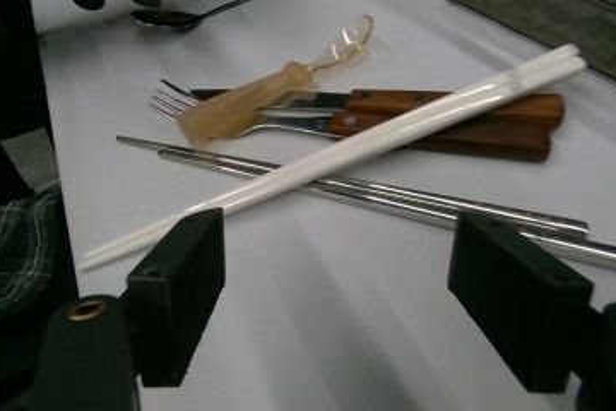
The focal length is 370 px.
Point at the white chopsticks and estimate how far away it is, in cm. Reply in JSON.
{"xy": [384, 136], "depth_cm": 16.5}
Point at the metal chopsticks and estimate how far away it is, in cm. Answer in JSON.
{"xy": [384, 196], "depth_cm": 16.5}
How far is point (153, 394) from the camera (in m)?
0.13
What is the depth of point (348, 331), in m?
0.14
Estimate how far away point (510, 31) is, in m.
0.21
